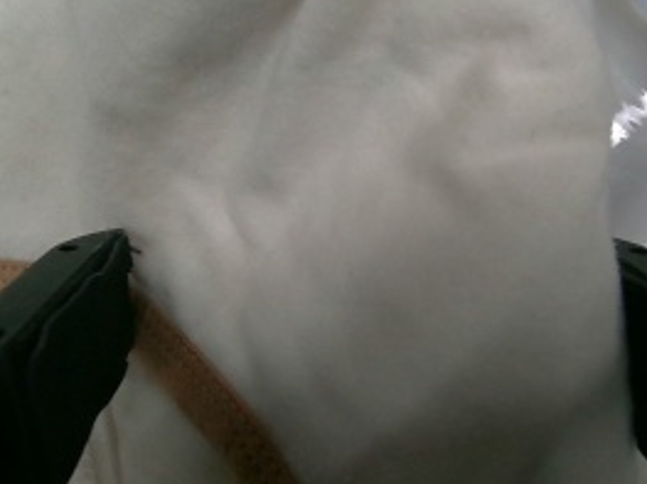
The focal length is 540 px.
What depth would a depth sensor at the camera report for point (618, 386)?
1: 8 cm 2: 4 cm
1
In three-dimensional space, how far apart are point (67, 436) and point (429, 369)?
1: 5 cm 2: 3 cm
1
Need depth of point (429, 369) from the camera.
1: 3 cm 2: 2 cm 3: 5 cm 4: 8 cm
4
